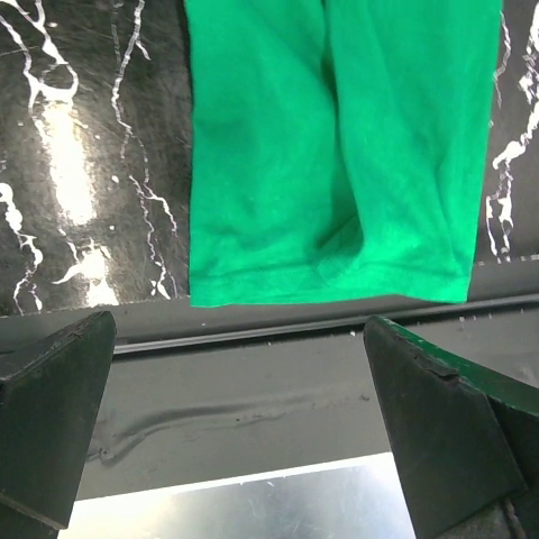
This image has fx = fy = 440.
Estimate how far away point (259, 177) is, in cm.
26.0
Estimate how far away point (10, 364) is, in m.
0.097
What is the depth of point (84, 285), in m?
0.280
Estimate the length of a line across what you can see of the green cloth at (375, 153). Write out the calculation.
Real size ≈ 18.2 cm
Endpoints: (193, 153), (485, 153)
Size in pixels = 485 - 193 = 292 px
